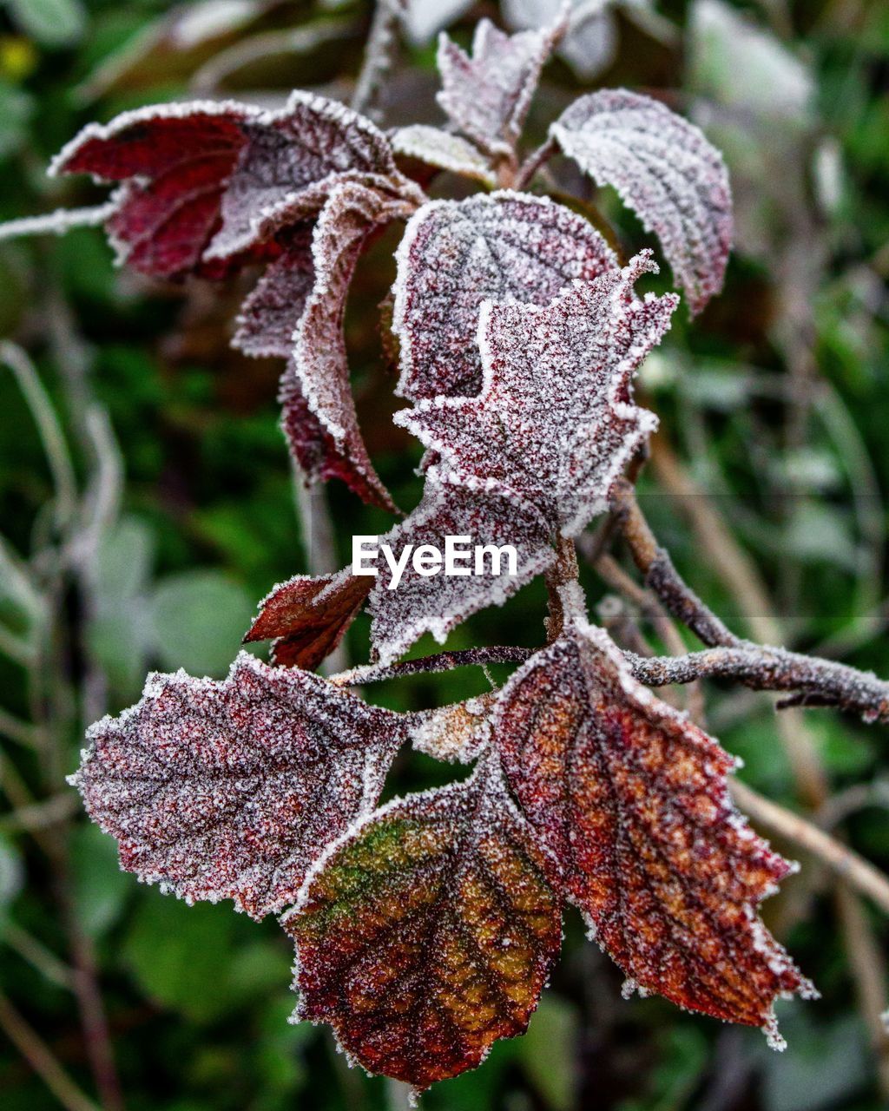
- Quick check: width of the thin branch at x=432, y=663? I need it in cm. Answer in JSON.
- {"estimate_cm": 0.2}
- How far into the scene is the thin branch at x=432, y=663, counting from the camera? I need it in cm. Answer in JSON.
- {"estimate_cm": 21.7}
